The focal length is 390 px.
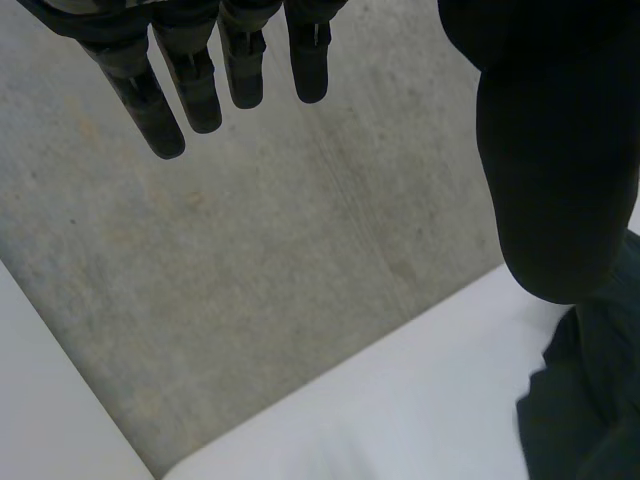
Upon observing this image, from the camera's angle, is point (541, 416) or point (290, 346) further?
point (290, 346)

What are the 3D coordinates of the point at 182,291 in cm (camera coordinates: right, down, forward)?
(-24.9, 8.7, 70.4)

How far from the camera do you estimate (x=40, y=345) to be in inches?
24.99

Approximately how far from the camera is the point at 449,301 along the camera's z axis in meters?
0.798

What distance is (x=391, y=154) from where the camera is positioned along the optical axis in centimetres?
76.0

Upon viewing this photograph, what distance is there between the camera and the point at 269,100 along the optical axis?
2.299 ft

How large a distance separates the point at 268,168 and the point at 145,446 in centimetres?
55.9

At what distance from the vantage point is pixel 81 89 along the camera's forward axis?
638 mm

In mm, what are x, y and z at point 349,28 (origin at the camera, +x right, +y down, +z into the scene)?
(52, -395, 718)

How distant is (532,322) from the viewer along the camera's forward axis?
605 mm

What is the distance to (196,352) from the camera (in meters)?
0.720

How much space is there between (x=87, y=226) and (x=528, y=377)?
2.354 ft

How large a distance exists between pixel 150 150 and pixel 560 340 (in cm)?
70.2

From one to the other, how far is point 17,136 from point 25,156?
33 millimetres

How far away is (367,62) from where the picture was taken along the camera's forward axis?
731 mm

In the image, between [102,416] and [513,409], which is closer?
[513,409]

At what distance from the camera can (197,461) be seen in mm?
702

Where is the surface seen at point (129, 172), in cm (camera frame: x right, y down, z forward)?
(-32.7, -12.1, 66.6)

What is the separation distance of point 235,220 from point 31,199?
33.1cm

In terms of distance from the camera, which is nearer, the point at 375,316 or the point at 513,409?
the point at 513,409

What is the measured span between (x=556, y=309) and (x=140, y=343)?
701mm
